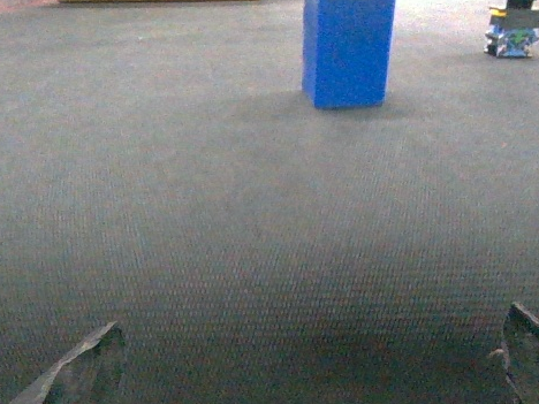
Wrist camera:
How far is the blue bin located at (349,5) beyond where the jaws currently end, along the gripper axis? Still 21.6 cm.
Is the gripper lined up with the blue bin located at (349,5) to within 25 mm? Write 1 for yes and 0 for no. 0
